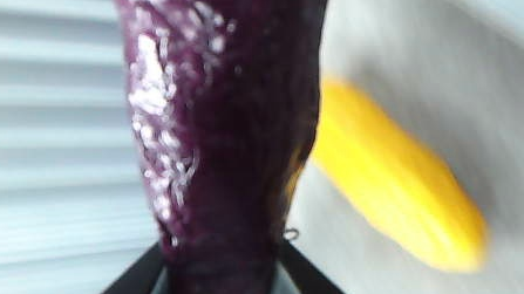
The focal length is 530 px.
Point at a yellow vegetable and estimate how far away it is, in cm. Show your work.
Location: (395, 180)
Opposite edges: (364, 217), (425, 147)
Size in pixels = √((425 - 364)² + (217 - 147)²) = 93 px
Physical size ≈ 4.5 cm
Depth = focal length · physical size / size in pixels = 530 · 4.5 / 93 = 25.6 cm
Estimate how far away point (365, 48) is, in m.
0.308
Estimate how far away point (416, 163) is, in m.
0.251
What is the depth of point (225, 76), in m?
0.080
